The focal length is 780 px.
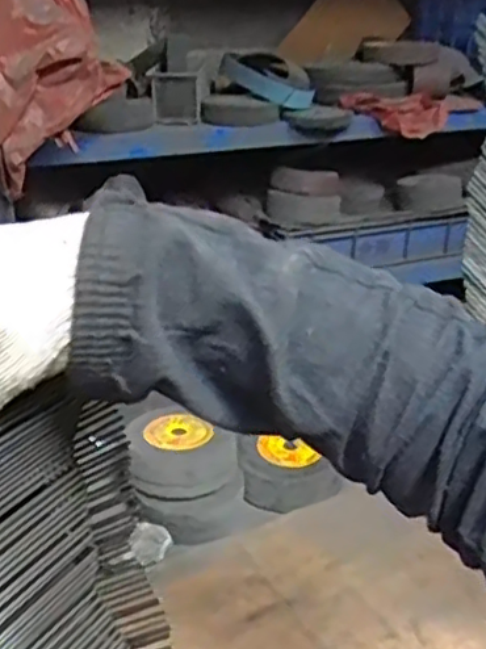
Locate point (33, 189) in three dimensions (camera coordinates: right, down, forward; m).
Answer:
(-0.560, -0.359, 2.083)

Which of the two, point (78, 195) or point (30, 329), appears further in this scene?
point (78, 195)

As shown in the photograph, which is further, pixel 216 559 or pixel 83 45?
pixel 83 45

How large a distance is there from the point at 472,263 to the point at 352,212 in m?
1.35

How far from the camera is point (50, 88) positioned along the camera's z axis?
149.0 centimetres

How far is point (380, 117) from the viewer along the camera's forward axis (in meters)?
1.87

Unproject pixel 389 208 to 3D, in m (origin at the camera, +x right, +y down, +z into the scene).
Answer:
(0.408, -0.324, 2.204)

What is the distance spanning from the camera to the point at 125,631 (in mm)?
548

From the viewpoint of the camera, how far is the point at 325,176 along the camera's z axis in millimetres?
2117

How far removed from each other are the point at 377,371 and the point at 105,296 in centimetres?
13.5

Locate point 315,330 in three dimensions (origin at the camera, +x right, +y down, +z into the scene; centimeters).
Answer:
(3.5, 0.3, 38.0)

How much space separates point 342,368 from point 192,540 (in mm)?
598

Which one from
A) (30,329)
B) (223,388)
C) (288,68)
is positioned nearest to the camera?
(30,329)

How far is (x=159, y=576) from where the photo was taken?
2.887 ft

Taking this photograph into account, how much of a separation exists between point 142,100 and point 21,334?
5.335 ft

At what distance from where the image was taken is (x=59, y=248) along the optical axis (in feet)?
1.21

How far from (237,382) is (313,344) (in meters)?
0.05

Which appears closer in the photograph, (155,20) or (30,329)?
(30,329)

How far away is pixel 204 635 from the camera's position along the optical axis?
2.620 ft

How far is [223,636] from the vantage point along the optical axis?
0.80 m

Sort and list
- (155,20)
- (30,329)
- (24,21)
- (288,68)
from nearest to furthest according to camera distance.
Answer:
(30,329) → (24,21) → (288,68) → (155,20)

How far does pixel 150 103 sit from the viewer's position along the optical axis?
6.242 ft

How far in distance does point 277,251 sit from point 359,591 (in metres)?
0.56
